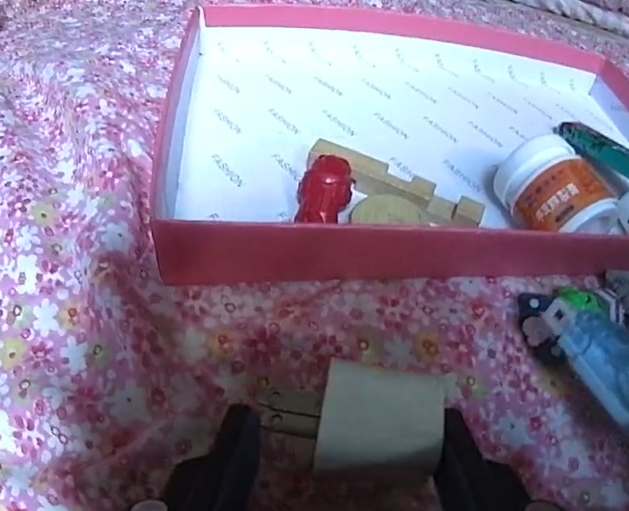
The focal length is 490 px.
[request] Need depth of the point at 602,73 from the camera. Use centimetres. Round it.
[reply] 29 centimetres
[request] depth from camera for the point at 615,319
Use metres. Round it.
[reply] 0.16 metres
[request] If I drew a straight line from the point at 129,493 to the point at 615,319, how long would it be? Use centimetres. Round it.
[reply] 18 centimetres
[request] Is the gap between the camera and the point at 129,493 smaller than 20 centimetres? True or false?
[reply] true
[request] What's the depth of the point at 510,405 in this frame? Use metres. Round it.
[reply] 0.15 metres
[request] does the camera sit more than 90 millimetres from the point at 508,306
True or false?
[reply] true
